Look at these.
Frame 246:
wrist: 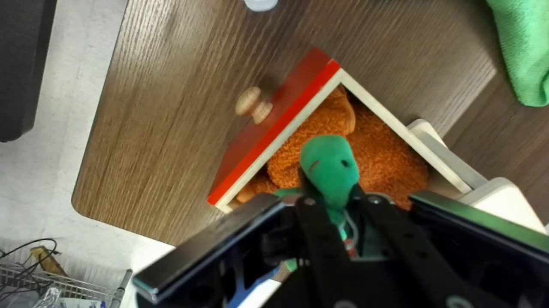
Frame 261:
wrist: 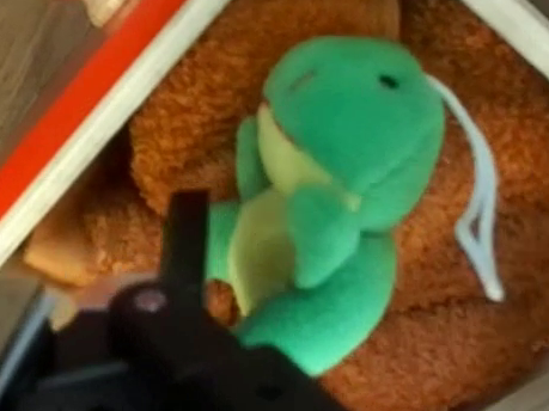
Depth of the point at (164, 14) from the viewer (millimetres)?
approximately 147 millimeters
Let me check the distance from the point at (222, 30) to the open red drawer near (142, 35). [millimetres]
approximately 24 millimeters
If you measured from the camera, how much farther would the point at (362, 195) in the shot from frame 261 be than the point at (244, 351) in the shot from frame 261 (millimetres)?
approximately 42 millimeters
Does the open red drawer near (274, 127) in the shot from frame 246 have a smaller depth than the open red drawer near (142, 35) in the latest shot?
no
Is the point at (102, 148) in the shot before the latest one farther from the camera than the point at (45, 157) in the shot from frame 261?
yes
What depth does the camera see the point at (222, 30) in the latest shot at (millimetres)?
approximately 169 millimeters
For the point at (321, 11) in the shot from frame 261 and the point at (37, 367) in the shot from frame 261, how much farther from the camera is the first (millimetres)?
approximately 61 millimeters
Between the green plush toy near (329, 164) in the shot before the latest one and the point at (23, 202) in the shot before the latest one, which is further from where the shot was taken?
the point at (23, 202) in the shot before the latest one
